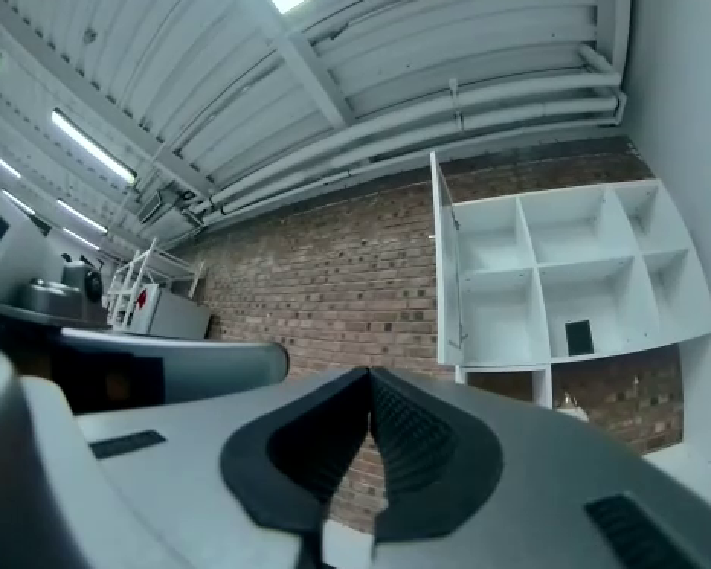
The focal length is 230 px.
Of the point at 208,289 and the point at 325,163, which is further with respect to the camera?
the point at 208,289

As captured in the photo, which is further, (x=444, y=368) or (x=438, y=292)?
(x=444, y=368)

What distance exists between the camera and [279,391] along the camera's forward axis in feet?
0.272

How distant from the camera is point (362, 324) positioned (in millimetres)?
1266

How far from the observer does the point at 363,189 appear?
64.79 inches

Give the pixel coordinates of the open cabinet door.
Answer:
(449,272)

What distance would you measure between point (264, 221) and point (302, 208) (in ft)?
1.619

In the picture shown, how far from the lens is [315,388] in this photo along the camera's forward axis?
8.9 cm

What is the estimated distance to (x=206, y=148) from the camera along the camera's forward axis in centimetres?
189.8

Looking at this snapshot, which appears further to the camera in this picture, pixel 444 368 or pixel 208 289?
pixel 208 289

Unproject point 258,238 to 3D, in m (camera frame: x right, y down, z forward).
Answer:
(-0.930, -0.422, 2.099)

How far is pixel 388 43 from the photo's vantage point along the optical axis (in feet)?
3.076

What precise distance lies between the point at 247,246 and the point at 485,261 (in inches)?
81.00

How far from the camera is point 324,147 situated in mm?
1356

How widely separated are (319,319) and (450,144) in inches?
53.89

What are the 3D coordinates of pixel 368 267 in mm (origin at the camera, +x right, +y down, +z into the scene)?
(77, -100, 1376)

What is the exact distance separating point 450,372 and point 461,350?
0.346m

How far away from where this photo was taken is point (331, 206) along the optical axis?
5.740 feet
